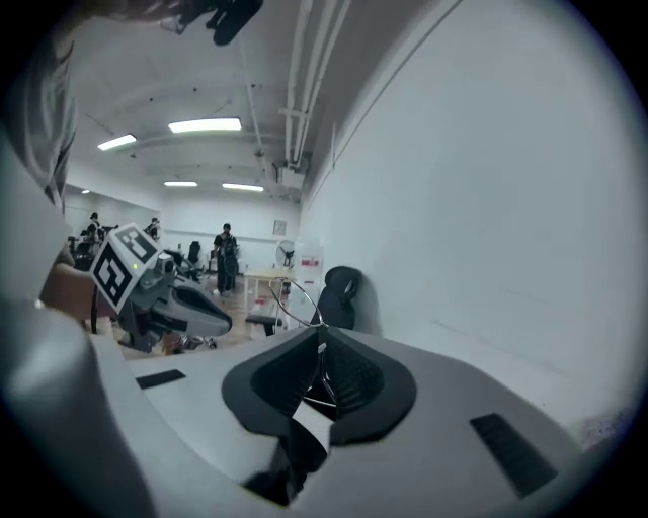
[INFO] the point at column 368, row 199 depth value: 2.4 ft.
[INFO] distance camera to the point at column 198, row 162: 10.3 ft.
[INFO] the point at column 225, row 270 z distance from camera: 10.2 ft.
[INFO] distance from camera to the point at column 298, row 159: 7.8 ft.
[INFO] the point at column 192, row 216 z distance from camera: 14.3 ft.
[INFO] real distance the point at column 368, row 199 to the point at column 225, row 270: 11.4 ft.
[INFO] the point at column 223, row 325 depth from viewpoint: 0.5 ft.
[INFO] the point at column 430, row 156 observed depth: 1.2 ft.
